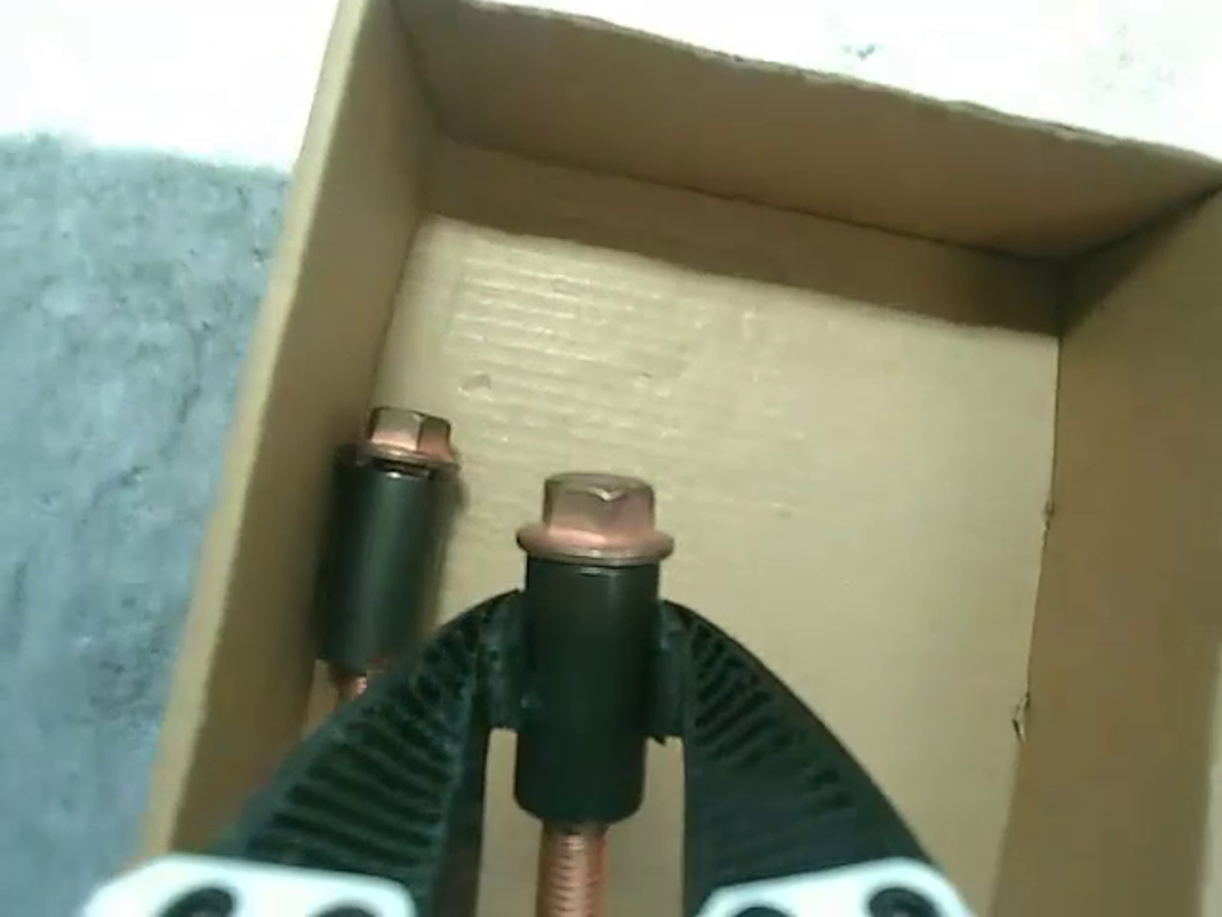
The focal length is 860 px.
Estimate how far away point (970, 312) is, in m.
0.190
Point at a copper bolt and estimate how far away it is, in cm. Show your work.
Position in the image: (596, 514)
Edges: (593, 562), (601, 474)
Span in the image = sqrt((601 - 593)^2 + (562 - 474)^2) = 88 px
Physical span: about 1.2 cm
Depth = focal length * physical span / span in the image = 860 * 1.2 / 88 = 11.7 cm
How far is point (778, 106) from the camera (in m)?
0.148
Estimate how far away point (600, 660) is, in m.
0.113
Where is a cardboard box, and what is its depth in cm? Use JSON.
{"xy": [898, 339], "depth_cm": 18.8}
